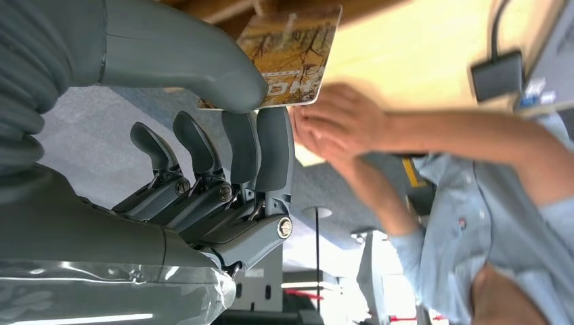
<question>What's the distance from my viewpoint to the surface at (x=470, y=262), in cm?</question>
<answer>44.4</answer>
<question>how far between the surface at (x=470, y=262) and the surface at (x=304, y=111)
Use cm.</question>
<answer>33.9</answer>
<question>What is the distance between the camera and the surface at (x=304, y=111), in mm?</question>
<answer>347</answer>
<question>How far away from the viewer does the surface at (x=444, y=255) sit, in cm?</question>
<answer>46.8</answer>
